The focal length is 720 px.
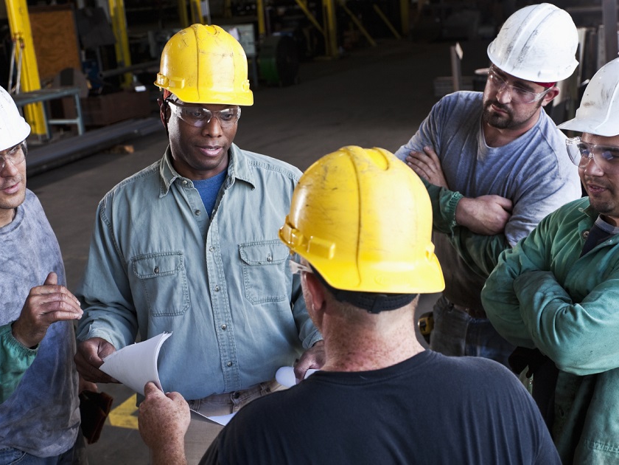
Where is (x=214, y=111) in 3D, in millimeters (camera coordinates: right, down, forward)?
(-304, -386, 2313)

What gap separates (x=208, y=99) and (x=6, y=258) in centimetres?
80

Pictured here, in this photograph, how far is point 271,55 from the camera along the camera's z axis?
1540 cm

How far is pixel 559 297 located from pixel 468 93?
1.26 meters

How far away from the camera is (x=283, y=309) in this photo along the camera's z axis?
2382mm

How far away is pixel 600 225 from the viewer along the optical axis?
212 centimetres

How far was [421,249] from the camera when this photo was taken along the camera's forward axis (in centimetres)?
158

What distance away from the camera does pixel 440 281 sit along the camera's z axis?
5.30 feet

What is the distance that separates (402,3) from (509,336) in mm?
22813

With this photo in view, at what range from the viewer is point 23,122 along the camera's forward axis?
2356mm

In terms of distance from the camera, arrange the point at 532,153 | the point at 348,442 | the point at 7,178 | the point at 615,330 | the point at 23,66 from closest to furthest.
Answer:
the point at 348,442 → the point at 615,330 → the point at 7,178 → the point at 532,153 → the point at 23,66

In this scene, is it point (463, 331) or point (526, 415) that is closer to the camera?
point (526, 415)

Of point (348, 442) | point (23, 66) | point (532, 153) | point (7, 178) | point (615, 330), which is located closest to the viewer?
point (348, 442)

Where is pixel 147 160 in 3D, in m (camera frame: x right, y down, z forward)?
(-2.32, -1.03, 10.30)

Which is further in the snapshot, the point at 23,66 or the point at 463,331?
the point at 23,66

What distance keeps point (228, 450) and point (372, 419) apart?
28 centimetres

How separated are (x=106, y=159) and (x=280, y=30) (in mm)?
9866

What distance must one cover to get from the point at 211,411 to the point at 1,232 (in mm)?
877

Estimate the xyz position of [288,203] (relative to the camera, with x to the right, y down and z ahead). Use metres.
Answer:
(-0.07, -0.10, 2.45)

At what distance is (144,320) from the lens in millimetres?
2422

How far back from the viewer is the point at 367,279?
1.47 metres

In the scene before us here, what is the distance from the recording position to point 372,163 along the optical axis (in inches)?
59.8
